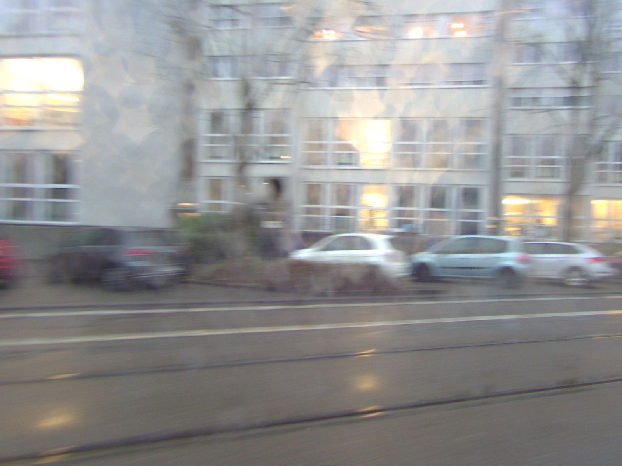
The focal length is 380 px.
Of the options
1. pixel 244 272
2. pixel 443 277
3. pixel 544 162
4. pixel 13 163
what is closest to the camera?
pixel 244 272

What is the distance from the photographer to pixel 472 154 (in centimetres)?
2166

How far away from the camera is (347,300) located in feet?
29.1

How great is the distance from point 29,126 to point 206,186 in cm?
883

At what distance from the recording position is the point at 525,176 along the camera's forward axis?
24.6 m

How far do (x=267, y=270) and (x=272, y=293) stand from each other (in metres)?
1.37

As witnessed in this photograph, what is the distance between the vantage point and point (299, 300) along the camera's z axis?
29.9 ft

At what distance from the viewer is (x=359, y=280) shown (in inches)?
377

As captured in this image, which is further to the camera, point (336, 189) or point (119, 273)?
point (336, 189)

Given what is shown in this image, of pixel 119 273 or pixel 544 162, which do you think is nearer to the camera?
pixel 119 273

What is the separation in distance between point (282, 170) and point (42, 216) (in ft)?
36.6

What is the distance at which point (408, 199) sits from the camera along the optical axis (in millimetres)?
22050

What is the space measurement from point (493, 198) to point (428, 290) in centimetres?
1903

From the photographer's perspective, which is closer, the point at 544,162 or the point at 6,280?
the point at 6,280

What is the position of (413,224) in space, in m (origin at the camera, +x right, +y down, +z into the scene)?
(6.00, -0.49, 22.17)

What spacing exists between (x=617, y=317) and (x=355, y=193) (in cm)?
1644

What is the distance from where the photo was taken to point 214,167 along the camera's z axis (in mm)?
22231

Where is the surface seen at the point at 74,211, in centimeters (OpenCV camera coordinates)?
(-951, -83, 1586)

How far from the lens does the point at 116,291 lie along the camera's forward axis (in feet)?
27.0

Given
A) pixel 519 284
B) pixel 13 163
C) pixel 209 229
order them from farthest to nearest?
pixel 13 163
pixel 209 229
pixel 519 284

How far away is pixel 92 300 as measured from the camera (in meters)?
7.27

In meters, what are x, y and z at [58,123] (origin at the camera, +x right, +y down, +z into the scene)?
(-10.20, -4.26, 16.00)

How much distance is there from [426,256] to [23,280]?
11.1m
